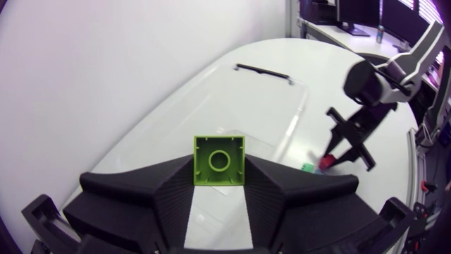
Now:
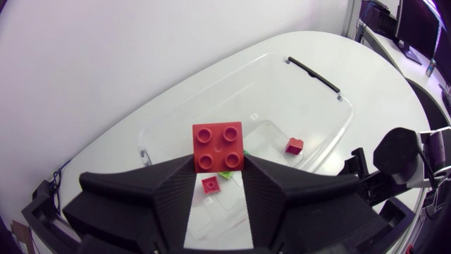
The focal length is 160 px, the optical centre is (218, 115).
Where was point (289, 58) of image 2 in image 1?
[238, 65]
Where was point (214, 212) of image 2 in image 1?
[210, 227]
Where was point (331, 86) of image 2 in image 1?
[280, 75]
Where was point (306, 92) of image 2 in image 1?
[259, 90]
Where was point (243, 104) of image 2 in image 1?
[206, 116]
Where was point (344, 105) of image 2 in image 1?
[296, 87]
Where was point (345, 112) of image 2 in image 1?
[299, 92]
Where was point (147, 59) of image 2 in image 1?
[110, 98]
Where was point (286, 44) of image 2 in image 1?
[235, 57]
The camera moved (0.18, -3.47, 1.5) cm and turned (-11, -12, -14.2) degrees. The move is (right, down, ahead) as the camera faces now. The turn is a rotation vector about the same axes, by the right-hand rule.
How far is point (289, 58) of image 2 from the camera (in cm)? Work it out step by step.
Same point in image 1: (238, 65)
Lens distortion: too large to triangulate
Estimated depth ≈ 24.0 cm
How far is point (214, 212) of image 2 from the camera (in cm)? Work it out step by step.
Same point in image 1: (210, 227)
Lens distortion: too large to triangulate
Estimated depth ≈ 28.3 cm
